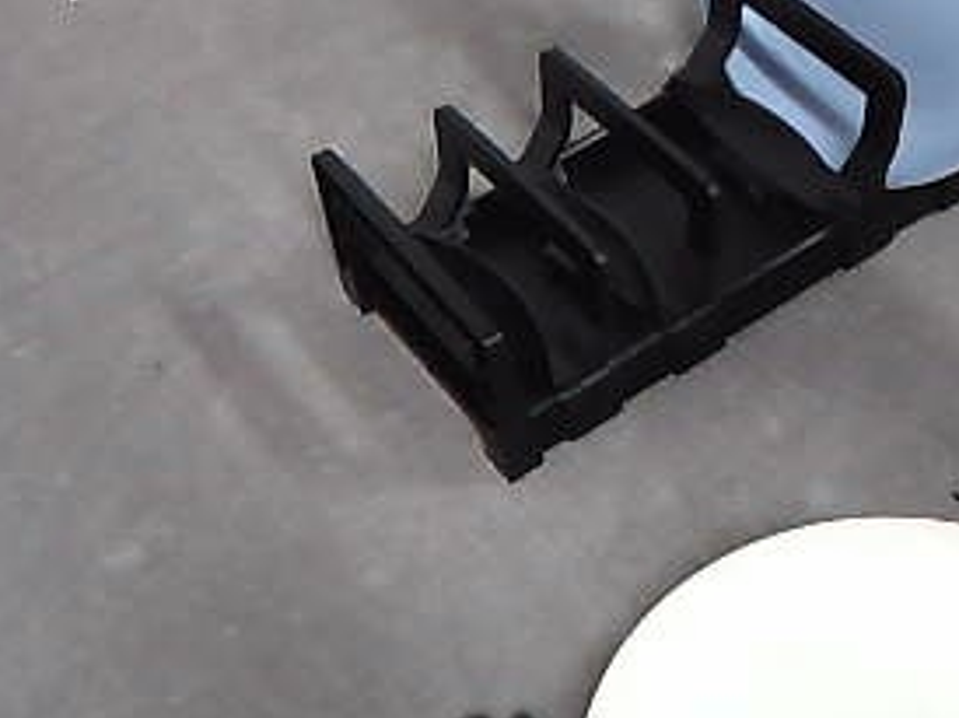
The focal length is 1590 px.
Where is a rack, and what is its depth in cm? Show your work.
Pixel: (558, 295)
Edge pixels: (709, 0), (870, 258)
Size in pixels = sqrt((870 - 709)^2 + (258 - 0)^2) = 304 px
Real size: about 12.7 cm
Distance = focal length * real size / size in pixels = 1590 * 12.7 / 304 = 66.4 cm
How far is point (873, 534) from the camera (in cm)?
53.8
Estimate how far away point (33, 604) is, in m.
0.58
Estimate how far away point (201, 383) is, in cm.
63.2
